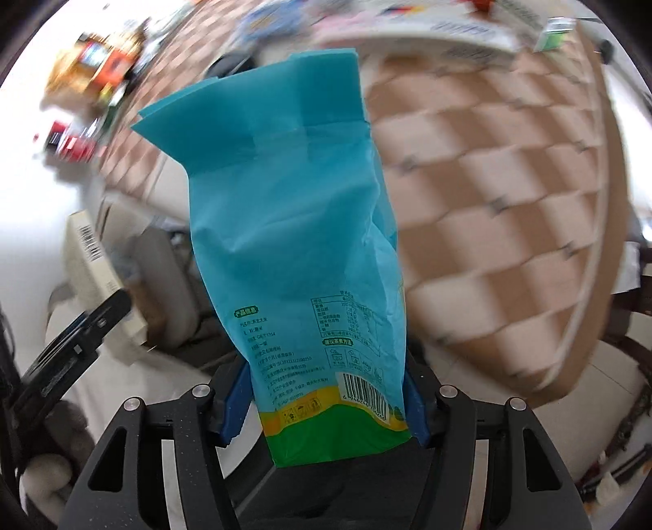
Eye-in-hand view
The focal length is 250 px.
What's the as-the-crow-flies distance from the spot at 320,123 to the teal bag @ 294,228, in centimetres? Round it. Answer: My estimate is 3 cm.
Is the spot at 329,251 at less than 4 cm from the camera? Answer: No
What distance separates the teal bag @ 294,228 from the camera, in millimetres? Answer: Somewhere near 76 mm.
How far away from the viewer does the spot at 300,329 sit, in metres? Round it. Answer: 0.09 m or so.
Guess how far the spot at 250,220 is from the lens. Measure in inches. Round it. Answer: Its depth is about 3 in.
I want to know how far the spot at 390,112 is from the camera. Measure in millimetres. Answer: Roughly 173 mm.
